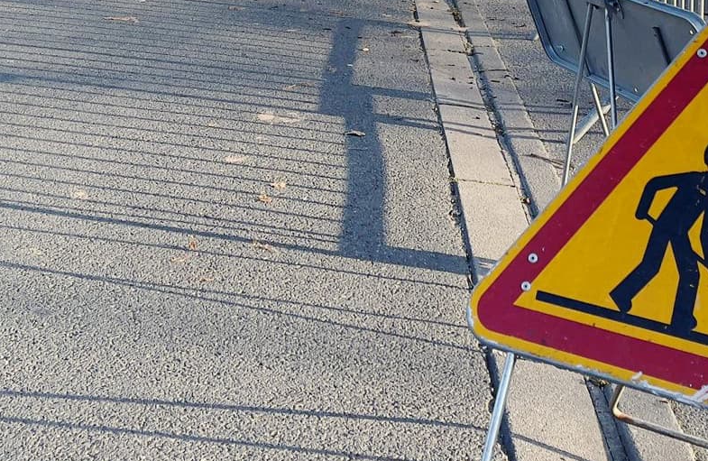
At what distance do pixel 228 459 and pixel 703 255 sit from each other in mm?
1418

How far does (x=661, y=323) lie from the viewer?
244 cm

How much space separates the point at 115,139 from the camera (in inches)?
241

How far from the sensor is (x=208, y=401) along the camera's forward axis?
355 cm

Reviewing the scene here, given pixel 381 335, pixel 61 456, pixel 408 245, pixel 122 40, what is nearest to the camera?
pixel 61 456

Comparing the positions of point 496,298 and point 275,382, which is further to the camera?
point 275,382

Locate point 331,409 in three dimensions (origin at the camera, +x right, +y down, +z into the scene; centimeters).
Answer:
(-6, 51, 354)

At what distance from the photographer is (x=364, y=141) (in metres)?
6.28

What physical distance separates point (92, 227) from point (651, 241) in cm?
299

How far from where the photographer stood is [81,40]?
8.45 metres

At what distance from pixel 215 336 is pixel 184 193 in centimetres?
151

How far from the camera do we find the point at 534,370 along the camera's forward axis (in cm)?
381

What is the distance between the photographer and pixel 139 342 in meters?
3.93

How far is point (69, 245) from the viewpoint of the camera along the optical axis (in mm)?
4747

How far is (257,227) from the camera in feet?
16.4

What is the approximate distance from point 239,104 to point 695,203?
473cm

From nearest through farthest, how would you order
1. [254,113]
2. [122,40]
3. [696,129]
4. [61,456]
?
[696,129] < [61,456] < [254,113] < [122,40]

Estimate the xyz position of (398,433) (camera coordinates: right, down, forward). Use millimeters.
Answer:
(123, 563, 3416)

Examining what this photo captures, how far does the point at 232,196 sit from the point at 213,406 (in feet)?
6.45

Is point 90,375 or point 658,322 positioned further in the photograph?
point 90,375

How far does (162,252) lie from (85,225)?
0.45m

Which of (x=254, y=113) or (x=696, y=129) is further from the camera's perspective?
(x=254, y=113)

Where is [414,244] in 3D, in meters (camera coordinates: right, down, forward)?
(0.24, 0.06, 4.85)
